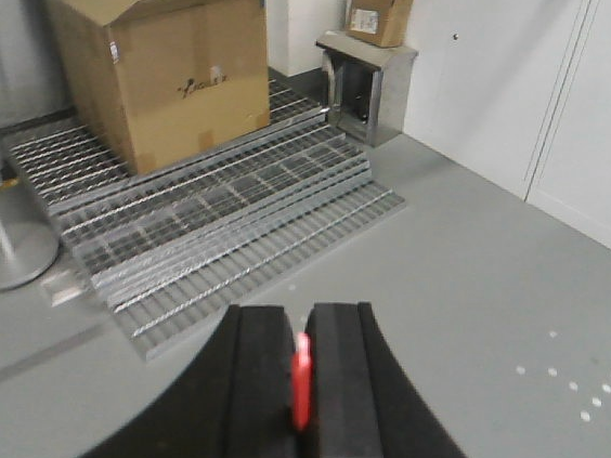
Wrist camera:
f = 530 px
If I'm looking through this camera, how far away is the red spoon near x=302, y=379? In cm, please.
Around 9 centimeters.
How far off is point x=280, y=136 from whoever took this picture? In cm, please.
183 centimeters from the camera.
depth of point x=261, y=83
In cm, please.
About 168 centimeters.
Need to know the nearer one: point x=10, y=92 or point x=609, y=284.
Point x=609, y=284 is closest.
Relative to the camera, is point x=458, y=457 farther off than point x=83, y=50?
no
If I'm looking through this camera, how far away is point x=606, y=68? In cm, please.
Close to 147 centimeters.
